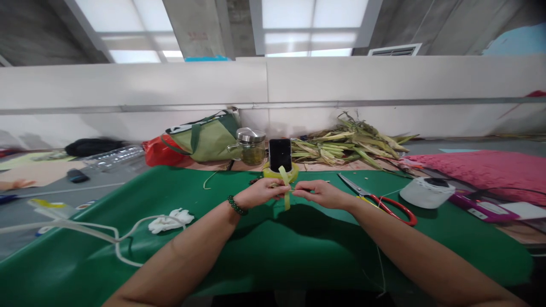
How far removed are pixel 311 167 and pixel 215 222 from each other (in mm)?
400

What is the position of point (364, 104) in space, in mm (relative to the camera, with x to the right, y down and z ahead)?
(451, -326, 639)

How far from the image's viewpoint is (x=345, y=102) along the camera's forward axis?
2.074 feet

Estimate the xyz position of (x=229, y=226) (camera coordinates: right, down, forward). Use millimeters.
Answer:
(-77, 175, 246)

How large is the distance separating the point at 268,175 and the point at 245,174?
0.09m

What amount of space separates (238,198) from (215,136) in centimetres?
35.0

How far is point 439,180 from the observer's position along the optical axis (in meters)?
0.32

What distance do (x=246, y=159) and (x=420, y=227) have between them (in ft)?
1.80

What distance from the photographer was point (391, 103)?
64.6cm

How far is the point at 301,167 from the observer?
0.53 metres

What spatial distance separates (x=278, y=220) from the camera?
312 mm

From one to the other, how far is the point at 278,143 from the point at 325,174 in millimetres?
230

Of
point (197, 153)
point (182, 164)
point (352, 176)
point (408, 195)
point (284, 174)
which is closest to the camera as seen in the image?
point (284, 174)

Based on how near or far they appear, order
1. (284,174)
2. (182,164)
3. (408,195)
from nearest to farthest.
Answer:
(284,174) < (408,195) < (182,164)

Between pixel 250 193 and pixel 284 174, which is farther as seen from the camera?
pixel 284 174

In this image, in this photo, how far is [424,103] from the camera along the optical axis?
0.65m

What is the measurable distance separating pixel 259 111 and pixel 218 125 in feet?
0.84

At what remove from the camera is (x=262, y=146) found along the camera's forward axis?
0.52 metres

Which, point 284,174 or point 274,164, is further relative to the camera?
point 274,164

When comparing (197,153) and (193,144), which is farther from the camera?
(197,153)

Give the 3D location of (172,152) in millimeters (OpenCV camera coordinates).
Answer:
(-455, -14, 619)

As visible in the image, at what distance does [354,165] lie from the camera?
1.775 ft

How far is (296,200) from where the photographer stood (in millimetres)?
369
